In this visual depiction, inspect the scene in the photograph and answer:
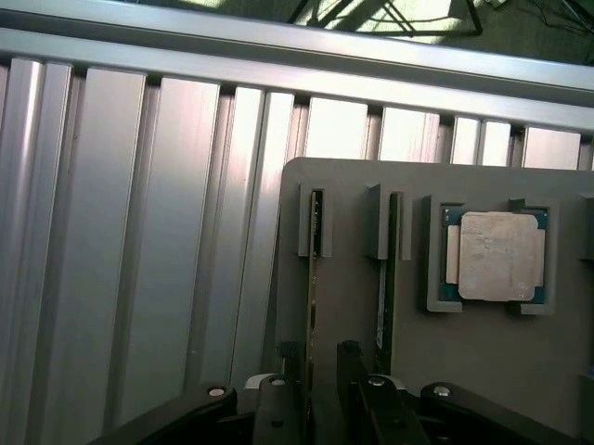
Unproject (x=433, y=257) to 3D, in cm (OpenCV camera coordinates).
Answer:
(6.8, 1.5, 18.0)

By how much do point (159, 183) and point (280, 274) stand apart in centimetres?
8.1

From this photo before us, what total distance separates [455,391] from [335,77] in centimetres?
16.3

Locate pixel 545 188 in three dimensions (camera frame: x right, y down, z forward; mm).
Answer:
(133, -21, 194)

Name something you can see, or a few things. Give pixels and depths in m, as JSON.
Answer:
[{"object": "ram", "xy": [315, 232], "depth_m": 0.169}, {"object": "grey holder", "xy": [353, 181], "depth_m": 0.191}, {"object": "square silver processor chip", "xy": [497, 255], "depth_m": 0.178}, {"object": "desk", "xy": [138, 241], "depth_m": 0.194}]

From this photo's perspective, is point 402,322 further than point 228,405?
Yes

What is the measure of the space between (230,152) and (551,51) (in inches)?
50.21

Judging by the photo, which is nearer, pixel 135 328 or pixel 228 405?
pixel 228 405

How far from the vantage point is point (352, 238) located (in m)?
0.19

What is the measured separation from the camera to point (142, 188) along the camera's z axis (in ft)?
0.64

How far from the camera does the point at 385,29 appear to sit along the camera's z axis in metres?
1.05

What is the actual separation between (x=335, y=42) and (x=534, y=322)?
0.604 ft

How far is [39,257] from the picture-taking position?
0.19 metres

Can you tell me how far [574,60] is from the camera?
107.4 centimetres

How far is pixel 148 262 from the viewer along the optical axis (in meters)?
0.19

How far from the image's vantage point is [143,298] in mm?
193

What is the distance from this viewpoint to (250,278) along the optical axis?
0.639 feet
